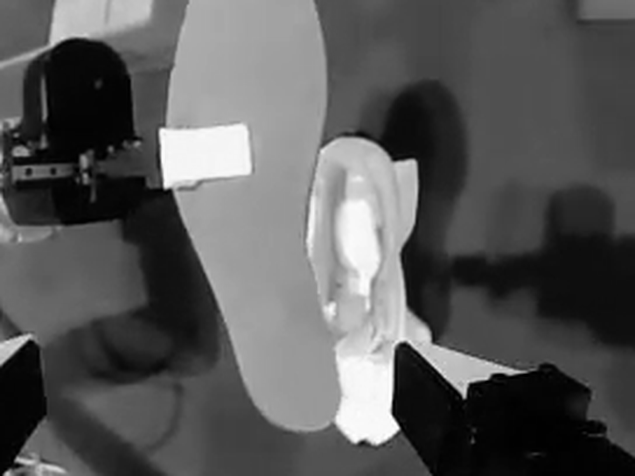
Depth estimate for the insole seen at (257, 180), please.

Approximately 216 millimeters.

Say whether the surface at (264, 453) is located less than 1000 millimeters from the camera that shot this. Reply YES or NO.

YES

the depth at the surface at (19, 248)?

723 millimeters, roughly.

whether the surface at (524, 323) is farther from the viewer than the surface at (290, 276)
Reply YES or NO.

YES

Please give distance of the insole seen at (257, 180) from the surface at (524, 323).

Somewhere around 344 millimeters.

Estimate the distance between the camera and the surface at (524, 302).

That's 446 millimeters.

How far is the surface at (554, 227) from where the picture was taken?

Close to 433 millimeters.

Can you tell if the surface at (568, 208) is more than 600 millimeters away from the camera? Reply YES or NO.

NO

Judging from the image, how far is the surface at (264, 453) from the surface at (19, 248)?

It's about 529 millimeters.

